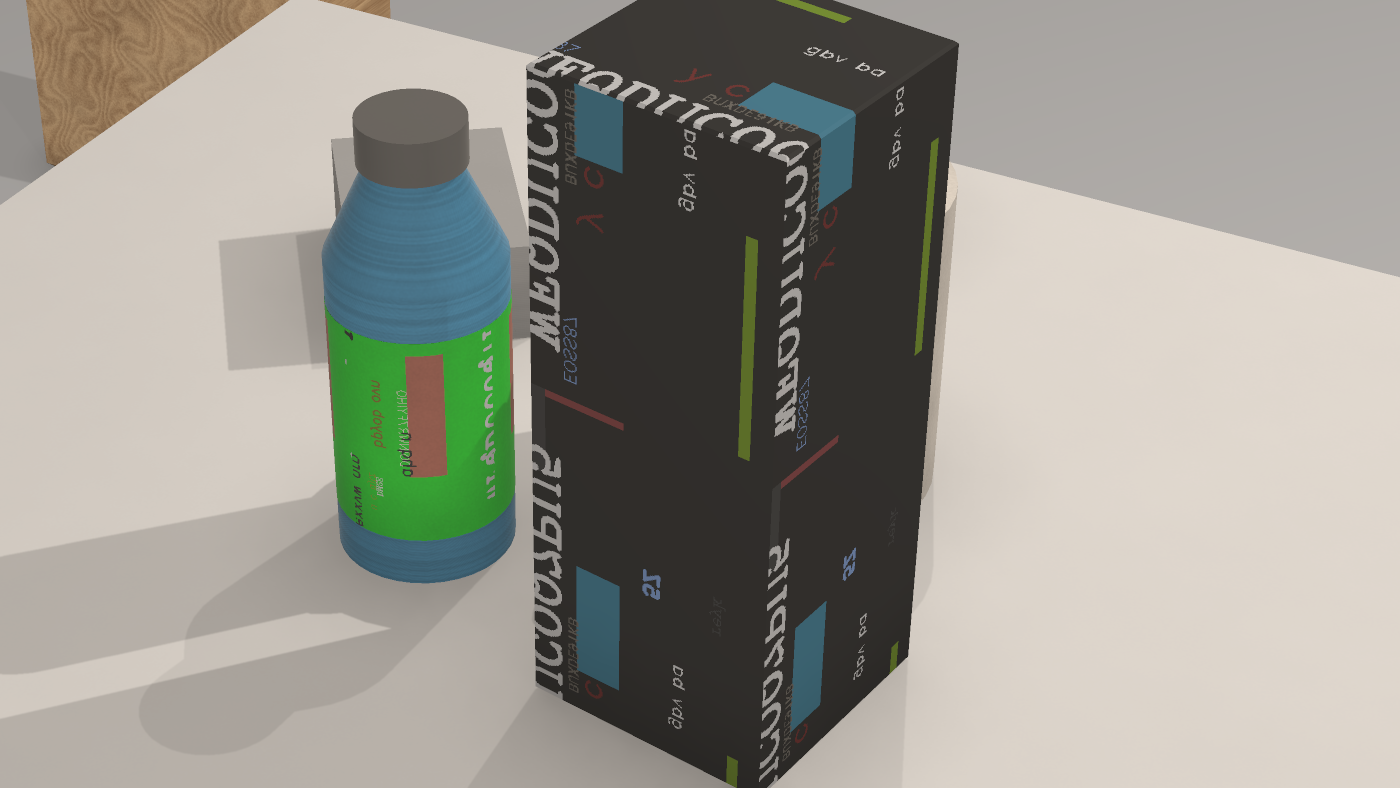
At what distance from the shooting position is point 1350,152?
2.370m

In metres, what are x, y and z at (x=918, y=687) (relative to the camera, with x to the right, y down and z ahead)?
(0.058, 0.078, 0.742)

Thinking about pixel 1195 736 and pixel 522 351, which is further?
pixel 522 351

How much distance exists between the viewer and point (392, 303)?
72.2 cm

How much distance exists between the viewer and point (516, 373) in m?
0.861

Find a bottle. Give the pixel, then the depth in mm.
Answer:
(420,348), 730 mm

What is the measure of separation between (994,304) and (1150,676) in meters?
0.187

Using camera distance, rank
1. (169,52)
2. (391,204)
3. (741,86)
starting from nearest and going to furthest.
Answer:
(741,86)
(391,204)
(169,52)

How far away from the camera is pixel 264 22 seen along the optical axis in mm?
1054

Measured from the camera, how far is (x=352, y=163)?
35.39 inches

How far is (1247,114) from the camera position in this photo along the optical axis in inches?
95.35

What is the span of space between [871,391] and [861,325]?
0.077 ft

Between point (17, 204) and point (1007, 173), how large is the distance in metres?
1.477

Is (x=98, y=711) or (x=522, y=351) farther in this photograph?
(x=522, y=351)

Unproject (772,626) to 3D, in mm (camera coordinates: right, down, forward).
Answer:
(18, 56, 674)

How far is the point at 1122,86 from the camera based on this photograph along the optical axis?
8.070 ft

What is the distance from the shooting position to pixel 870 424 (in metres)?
0.680

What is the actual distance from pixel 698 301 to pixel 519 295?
0.241 meters
